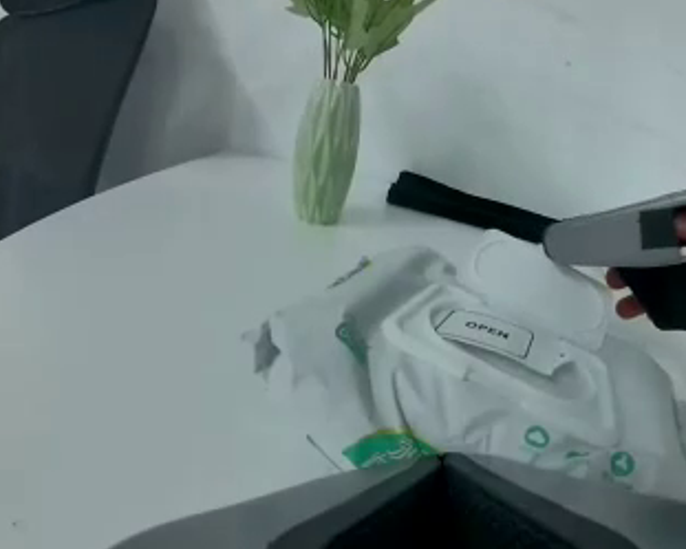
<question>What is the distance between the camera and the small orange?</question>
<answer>small orange not found</answer>
<question>If I'm looking through this camera, how far away is the lid label?</question>
<answer>about 0.128 m</answer>
